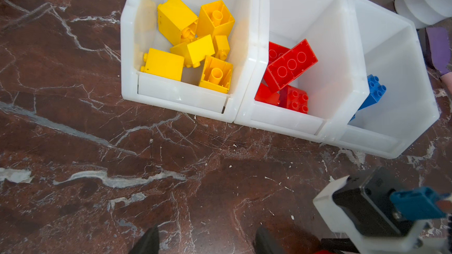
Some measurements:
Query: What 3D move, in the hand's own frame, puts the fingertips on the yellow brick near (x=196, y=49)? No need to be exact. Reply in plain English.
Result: 1 centimeter left, 8 centimeters up and 14 centimeters forward from the fingertips.
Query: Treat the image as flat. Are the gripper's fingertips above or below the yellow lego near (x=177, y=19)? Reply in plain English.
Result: In the image, the gripper's fingertips are below the yellow lego near (x=177, y=19).
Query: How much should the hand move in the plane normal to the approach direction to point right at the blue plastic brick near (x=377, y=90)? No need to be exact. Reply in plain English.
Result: To line the gripper up with the blue plastic brick near (x=377, y=90) in its own frame, it should move 24 centimeters right and 3 centimeters up.
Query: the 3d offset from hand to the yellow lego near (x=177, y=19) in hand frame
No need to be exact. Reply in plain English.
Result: Looks like 3 centimeters left, 11 centimeters up and 18 centimeters forward.
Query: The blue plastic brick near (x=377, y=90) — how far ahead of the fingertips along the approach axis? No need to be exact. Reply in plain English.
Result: Estimated 19 centimeters.
